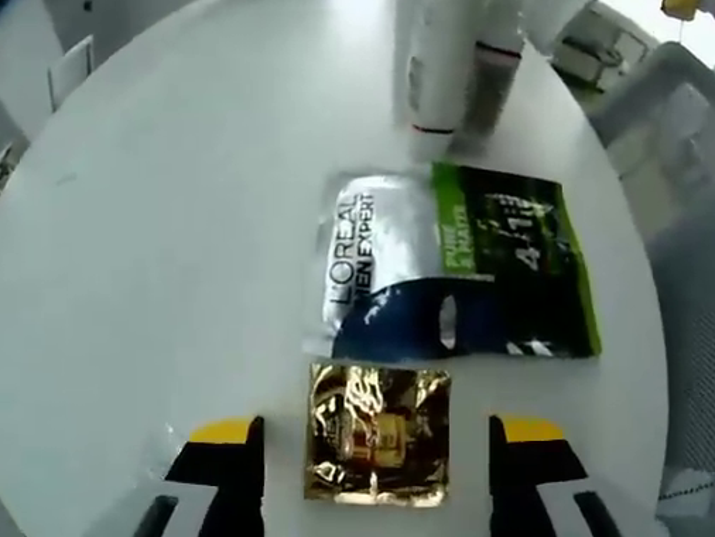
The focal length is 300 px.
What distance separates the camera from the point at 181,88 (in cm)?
25.9

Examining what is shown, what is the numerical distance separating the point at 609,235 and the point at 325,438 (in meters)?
0.22

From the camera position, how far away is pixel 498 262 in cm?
14.1

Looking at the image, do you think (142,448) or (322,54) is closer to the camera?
(142,448)

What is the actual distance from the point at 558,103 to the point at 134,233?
39.3cm

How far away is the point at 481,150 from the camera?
182 millimetres

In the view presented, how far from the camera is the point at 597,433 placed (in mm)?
102

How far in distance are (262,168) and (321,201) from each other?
0.05m

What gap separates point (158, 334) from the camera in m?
0.14

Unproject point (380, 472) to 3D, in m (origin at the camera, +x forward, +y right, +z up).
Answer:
(0.105, 0.009, -0.086)

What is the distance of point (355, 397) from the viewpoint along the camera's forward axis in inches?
4.73

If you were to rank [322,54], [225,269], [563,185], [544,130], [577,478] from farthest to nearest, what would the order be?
[322,54] > [544,130] > [563,185] > [225,269] > [577,478]

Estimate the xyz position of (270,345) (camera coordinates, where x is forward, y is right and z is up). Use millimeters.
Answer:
(132, -41, -35)

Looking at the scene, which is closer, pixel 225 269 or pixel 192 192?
pixel 225 269

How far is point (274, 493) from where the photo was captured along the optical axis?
0.333 ft

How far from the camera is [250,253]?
6.05 inches

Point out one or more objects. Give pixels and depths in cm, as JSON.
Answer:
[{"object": "gold foil sachet", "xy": [377, 431], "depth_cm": 11.3}, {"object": "white table", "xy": [167, 225], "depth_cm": 16.7}]

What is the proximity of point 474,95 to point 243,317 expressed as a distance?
0.540 ft
